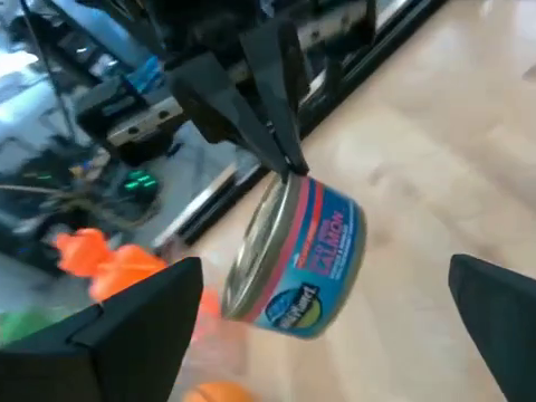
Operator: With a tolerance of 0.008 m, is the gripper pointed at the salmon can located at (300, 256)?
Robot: No
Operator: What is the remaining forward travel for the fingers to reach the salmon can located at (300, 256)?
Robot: Roughly 0.039 m ahead of the tips.
